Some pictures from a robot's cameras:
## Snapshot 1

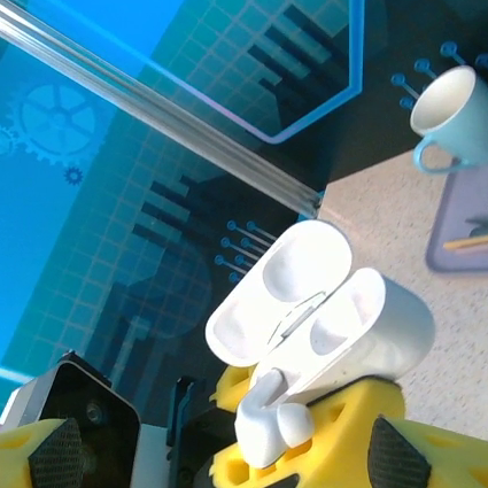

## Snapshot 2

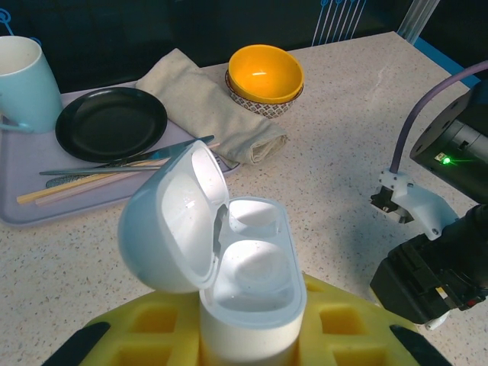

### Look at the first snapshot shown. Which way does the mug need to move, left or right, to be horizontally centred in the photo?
left

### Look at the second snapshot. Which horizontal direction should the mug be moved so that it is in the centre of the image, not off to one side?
right

